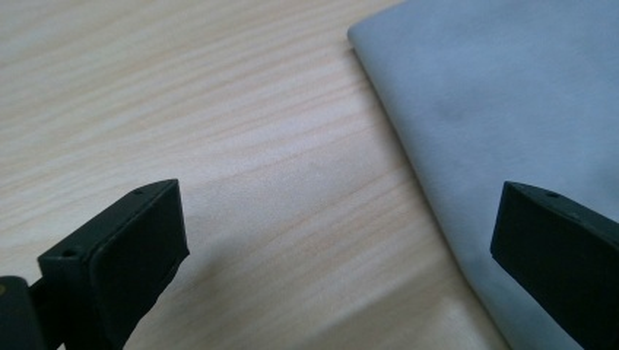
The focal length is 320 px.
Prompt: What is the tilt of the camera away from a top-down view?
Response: 25 degrees

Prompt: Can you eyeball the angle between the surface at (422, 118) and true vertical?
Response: 78 degrees

